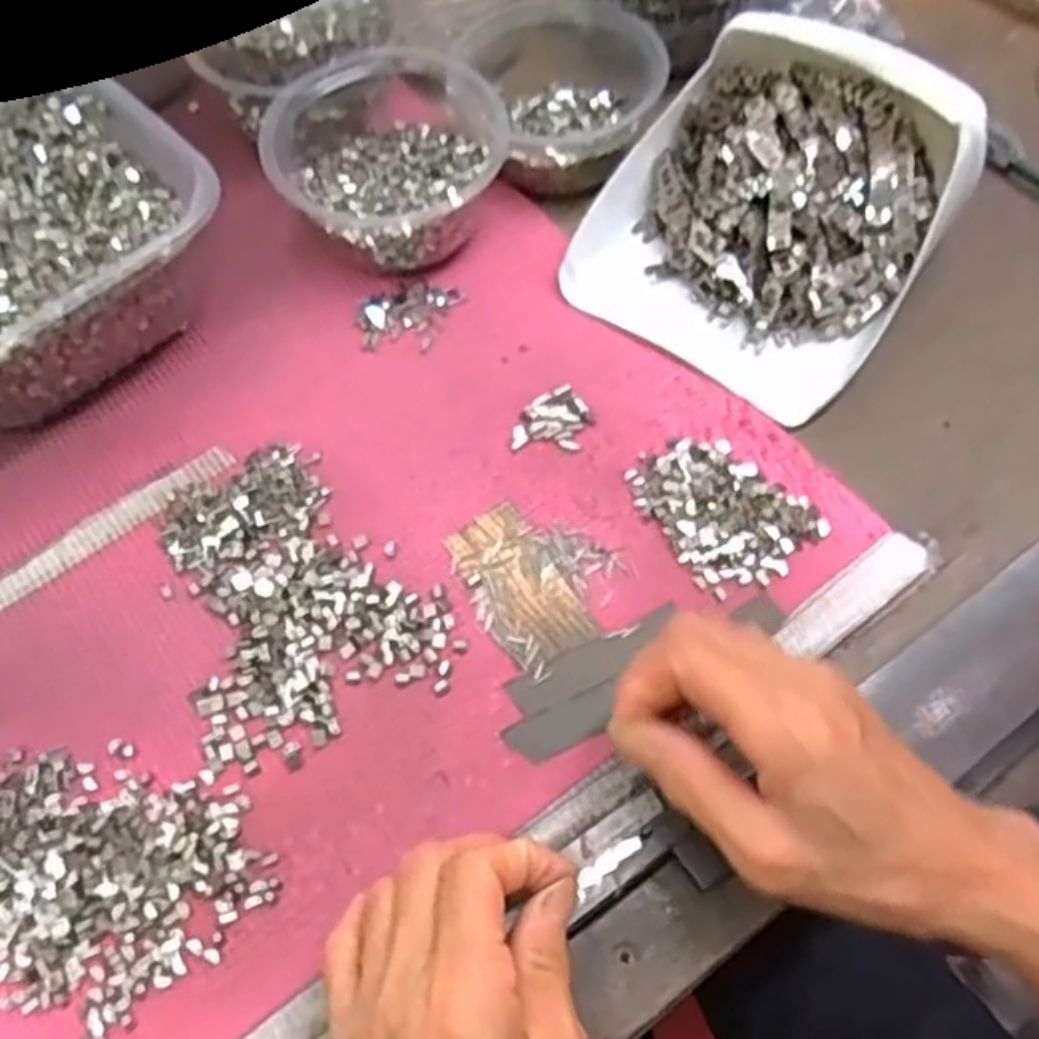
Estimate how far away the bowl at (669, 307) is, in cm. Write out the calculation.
Opposite edges: (888, 43), (688, 365)
Actual size ≈ 18.4 cm
Size in the image = √((888 - 688)² + (365 - 43)²) = 379 px
Focal length ≈ 980 px
Depth = focal length × actual size / size in the image = 980 × 18.4 / 379 = 47.6 cm
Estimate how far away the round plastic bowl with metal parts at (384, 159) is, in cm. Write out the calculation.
Opposite edges: (257, 151), (509, 151)
Actual size ≈ 12.8 cm
Size in the image = 509 - 257 = 252 px
Depth = focal length × actual size / size in the image = 980 × 12.8 / 252 = 49.8 cm
